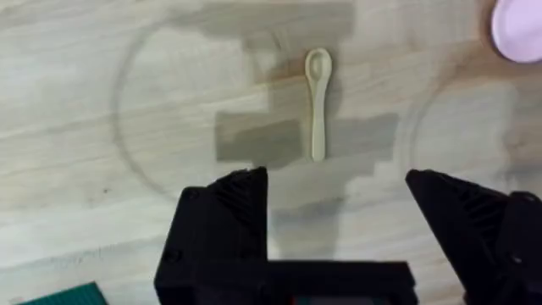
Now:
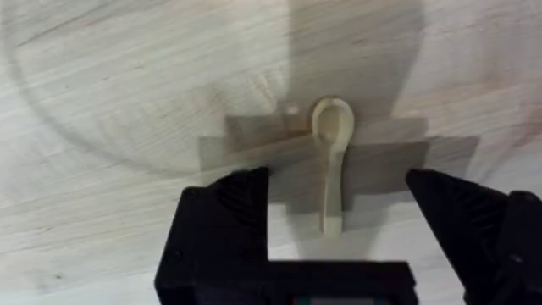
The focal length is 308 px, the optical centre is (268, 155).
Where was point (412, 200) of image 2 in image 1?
[372, 132]
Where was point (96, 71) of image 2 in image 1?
[177, 21]
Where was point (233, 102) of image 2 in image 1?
[256, 49]
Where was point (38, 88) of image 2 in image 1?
[138, 30]
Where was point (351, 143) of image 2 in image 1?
[329, 83]
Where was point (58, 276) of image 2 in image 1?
[105, 190]
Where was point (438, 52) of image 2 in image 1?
[378, 25]
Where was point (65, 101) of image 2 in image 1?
[152, 40]
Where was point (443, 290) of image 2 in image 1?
[404, 224]
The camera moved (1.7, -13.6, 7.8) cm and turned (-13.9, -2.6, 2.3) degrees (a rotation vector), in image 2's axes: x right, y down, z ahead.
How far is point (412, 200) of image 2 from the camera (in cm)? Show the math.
Match in image 1: (372, 132)
Lens distortion: small
Without the rotation = (372, 132) rotated by (13.9, 2.6, -2.3) degrees = (391, 48)
Disparity in y = 48 - 200 = -152 px
Pixels from centre = 48 - 155 = -107 px
Depth = (focal length · move down - pixels from centre · move ahead) / disparity = (308 · (-13.6) - (-107) · 7.8) / (-152) = (-4188.8 - (-834.6)) / (-152) = -3354.2 / (-152) = 22.1 cm
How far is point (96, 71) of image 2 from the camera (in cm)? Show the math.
Match in image 1: (177, 21)
Lens distortion: small
Without the rotation = (177, 21) rotated by (13.9, 2.6, -2.3) degrees = (172, -73)
Disparity in y = -73 - 71 = -144 px
Pixels from centre = -73 - 155 = -228 px
Depth = (focal length · move down - pixels from centre · move ahead) / disparity = (308 · (-13.6) - (-228) · 7.8) / (-144) = (-4188.8 - (-1778.4)) / (-144) = -2410.4 / (-144) = 16.7 cm
